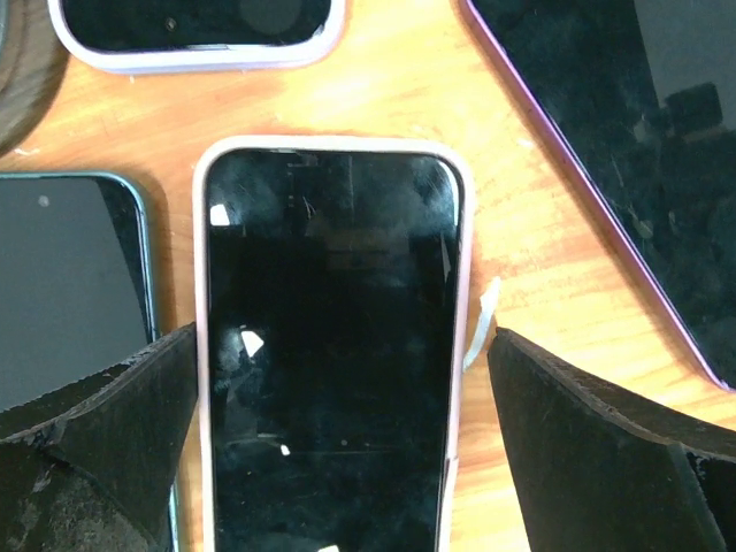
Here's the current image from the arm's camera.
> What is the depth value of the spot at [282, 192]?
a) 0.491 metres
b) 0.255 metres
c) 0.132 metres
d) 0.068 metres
c
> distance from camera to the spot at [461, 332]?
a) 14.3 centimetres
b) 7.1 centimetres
a
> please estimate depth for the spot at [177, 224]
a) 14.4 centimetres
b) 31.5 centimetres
a
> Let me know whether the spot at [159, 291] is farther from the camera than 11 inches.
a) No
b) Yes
a
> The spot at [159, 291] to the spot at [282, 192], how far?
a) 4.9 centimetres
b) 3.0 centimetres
a
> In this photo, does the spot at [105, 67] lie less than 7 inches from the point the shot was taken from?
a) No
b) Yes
b
